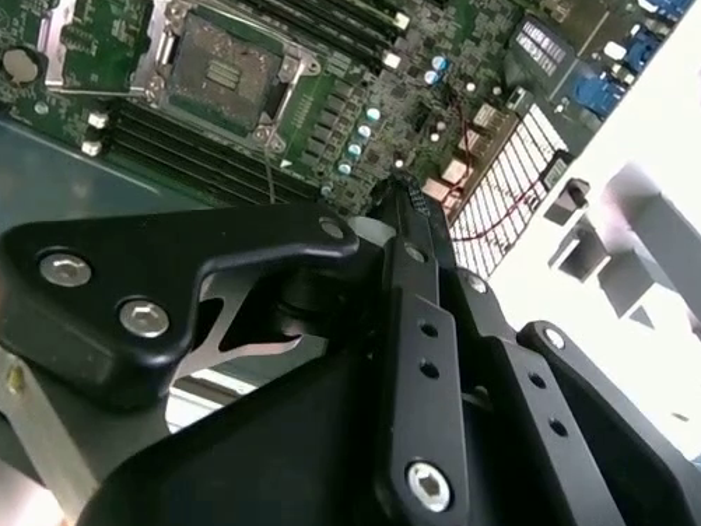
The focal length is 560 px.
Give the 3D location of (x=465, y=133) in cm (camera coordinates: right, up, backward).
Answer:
(6.9, 7.8, -33.0)

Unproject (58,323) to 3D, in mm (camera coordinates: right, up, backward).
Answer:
(-36, -8, -70)

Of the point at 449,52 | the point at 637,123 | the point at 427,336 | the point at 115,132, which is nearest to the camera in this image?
the point at 427,336

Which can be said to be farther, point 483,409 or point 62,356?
point 483,409

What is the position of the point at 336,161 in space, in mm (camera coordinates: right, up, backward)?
(-9, 67, -363)

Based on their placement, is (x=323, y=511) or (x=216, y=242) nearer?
(x=323, y=511)

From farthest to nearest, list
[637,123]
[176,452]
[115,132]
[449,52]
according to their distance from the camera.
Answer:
[115,132] > [449,52] > [637,123] > [176,452]

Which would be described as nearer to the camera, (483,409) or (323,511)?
(323,511)

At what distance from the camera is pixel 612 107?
20.6 centimetres

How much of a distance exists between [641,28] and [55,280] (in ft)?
0.73

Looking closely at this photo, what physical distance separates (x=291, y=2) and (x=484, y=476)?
297 millimetres

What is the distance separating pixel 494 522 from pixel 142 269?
0.06 m

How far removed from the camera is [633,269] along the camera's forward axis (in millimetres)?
394

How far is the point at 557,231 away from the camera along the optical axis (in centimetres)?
21.3

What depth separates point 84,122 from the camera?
0.36 meters

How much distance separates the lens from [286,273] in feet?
0.35

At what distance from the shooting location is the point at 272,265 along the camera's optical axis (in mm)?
101

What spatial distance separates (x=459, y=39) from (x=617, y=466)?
10.90 inches

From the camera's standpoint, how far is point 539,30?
0.27m

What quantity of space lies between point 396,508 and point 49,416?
0.04m

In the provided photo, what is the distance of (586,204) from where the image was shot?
0.643 ft

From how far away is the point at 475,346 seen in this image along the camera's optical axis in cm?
10.7

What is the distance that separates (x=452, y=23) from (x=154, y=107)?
0.620 feet
